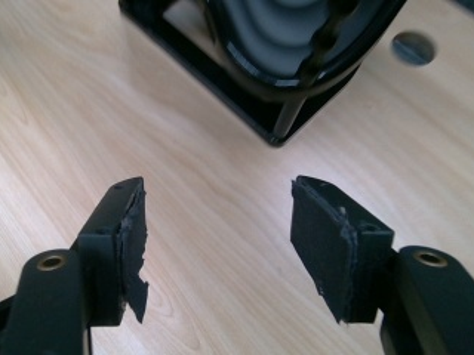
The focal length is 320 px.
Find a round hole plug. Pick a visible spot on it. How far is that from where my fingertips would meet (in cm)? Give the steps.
Where the fingertips would meet: pixel (217, 202), depth ≈ 11.2 cm
Round hole plug: pixel (414, 48), depth ≈ 36.8 cm
Ahead = object depth − fingertip depth = 36.8 − 11.2 = 25.6 cm
Right of the fingertips ≈ 24.8 cm
Down from the fingertips ≈ -15.9 cm
Total distance = √(ahead² + right² + down²) = √(25.6² + 24.8² + (-15.9)²) = 39.0 cm
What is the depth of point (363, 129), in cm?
34.1
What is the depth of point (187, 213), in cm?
32.0
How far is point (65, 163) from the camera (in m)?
0.342
